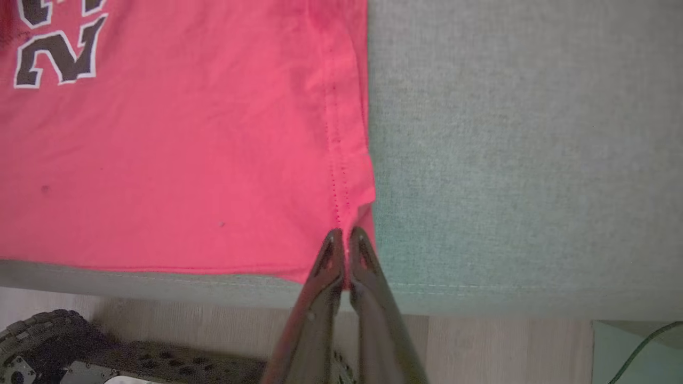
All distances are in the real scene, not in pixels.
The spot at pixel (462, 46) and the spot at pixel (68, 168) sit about 285 mm from each other.
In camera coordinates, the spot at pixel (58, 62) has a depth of 180 mm.
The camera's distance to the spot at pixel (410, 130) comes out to 161 mm.
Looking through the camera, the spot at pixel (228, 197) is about 170 mm away.
